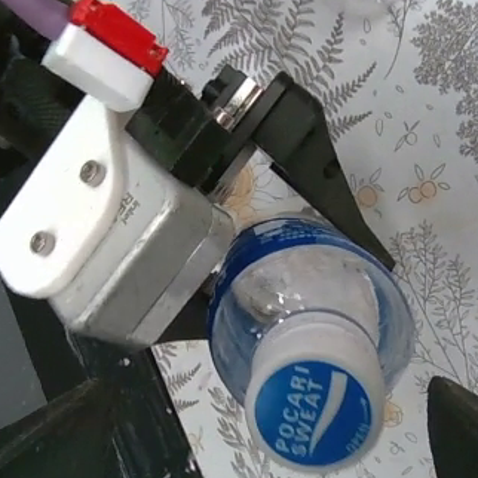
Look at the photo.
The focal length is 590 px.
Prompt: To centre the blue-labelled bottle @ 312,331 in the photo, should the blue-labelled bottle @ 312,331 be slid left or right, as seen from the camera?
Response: left

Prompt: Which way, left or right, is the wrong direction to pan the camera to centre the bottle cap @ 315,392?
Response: left

